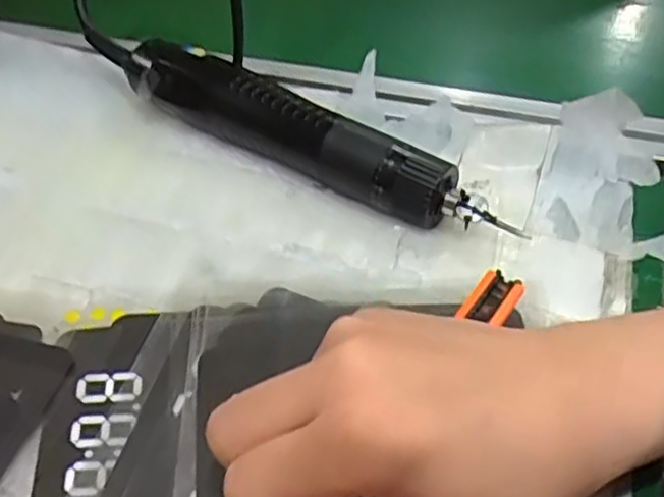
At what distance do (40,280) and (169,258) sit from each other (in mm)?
57

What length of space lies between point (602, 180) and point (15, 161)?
0.31 meters

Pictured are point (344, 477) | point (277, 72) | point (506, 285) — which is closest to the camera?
point (344, 477)

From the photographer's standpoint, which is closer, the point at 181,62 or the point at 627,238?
the point at 627,238

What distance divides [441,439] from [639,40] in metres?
0.48

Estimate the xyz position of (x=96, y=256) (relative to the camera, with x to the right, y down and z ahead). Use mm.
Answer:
(-109, 4, 327)

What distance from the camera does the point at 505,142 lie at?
1.246 feet

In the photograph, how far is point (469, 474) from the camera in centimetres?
18.4

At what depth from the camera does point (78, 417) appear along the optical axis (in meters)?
0.27

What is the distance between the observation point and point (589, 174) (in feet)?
1.20

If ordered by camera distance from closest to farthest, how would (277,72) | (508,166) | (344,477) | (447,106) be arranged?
(344,477) < (508,166) < (447,106) < (277,72)

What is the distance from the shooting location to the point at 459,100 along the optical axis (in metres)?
0.42

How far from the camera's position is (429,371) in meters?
0.20

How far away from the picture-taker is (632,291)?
0.32 meters

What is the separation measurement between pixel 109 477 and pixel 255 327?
80 millimetres

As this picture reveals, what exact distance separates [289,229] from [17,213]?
0.452 ft

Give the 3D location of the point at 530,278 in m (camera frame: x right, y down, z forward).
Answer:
(0.086, 0.013, 0.306)

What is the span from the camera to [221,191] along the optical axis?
359 millimetres

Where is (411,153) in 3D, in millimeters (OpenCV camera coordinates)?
(38, -45, 334)

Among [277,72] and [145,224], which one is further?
[277,72]

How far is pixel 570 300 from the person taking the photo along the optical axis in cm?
30.5

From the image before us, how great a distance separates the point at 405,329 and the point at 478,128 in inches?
7.85

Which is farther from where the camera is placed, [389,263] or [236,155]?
[236,155]
